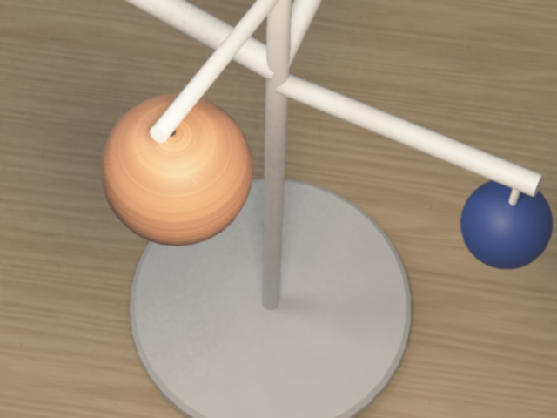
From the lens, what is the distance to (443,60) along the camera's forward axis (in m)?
1.046

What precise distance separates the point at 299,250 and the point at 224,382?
0.294 ft

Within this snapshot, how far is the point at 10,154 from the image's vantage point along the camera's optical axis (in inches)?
39.92

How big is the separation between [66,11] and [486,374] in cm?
34.0

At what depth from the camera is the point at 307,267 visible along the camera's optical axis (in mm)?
970

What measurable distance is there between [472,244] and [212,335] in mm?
252

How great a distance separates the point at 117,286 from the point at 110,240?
2.9 centimetres

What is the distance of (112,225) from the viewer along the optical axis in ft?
3.265

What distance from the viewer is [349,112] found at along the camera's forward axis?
0.724 meters

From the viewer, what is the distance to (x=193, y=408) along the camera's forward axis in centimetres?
93.3

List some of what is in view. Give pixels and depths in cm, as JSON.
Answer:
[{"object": "ball", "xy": [506, 226], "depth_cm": 72.5}]

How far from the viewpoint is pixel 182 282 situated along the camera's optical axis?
0.965 meters

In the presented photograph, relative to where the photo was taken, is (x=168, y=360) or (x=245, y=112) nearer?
(x=168, y=360)

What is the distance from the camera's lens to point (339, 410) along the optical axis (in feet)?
3.064

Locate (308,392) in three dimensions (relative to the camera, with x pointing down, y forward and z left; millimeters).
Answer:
(100, 938, -16)

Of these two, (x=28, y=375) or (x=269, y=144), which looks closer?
(x=269, y=144)

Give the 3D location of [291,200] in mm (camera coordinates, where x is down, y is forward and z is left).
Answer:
(-5, 988, -8)

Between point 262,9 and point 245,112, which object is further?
point 245,112
